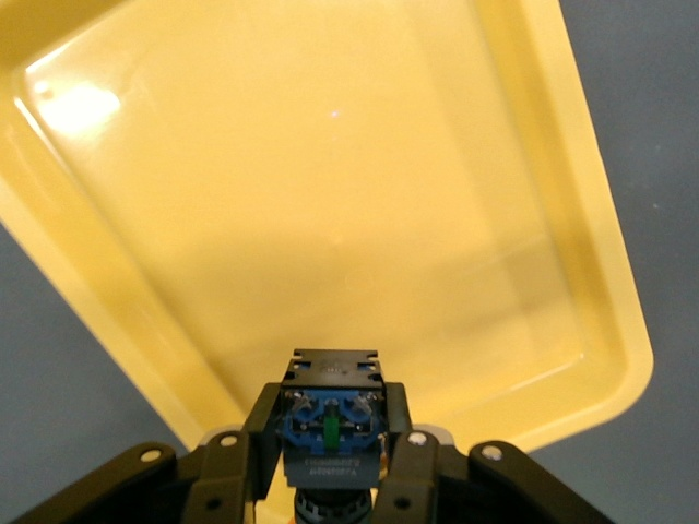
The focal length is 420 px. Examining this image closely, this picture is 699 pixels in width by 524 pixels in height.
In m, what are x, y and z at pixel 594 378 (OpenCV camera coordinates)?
(0.150, 0.071, 0.260)

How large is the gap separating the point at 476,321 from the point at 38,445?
0.304 metres

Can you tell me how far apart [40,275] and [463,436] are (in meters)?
0.275

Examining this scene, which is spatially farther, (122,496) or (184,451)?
(184,451)

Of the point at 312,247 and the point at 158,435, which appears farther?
the point at 158,435

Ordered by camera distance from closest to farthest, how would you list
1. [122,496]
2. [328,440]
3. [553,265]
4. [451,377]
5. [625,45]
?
[122,496] < [328,440] < [625,45] < [553,265] < [451,377]

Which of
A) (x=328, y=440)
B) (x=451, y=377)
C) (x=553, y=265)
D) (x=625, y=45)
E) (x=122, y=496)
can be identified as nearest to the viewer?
(x=122, y=496)

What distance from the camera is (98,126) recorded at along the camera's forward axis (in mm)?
212

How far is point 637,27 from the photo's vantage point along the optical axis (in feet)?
0.682

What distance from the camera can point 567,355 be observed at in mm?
270

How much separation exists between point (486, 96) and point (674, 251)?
0.151 metres

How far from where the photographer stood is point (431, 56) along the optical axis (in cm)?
20.7

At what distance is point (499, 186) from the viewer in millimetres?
231

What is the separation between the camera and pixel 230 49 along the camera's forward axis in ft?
0.663

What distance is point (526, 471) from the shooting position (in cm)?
10.0

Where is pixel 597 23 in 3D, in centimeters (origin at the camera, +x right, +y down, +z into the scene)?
(12.1, -11.9, 20.7)

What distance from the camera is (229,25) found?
0.652ft

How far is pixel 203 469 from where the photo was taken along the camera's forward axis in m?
0.102

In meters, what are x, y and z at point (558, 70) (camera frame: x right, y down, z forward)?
(0.094, -0.088, 0.191)

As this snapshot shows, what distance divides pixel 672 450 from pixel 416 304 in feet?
0.753

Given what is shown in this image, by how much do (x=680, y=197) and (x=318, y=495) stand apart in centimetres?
25.0

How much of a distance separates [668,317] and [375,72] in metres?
0.236
